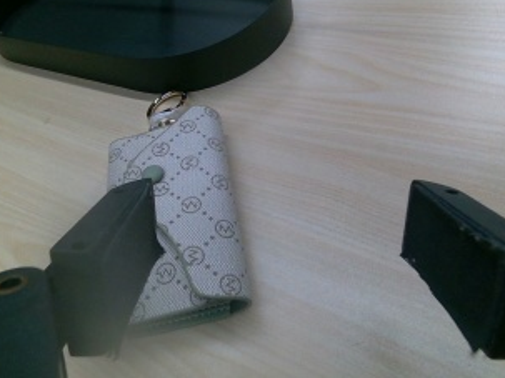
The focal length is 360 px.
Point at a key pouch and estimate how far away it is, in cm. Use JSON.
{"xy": [197, 288], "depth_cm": 13.3}
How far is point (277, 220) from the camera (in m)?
0.174
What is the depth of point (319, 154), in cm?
19.2
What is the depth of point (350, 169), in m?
0.183
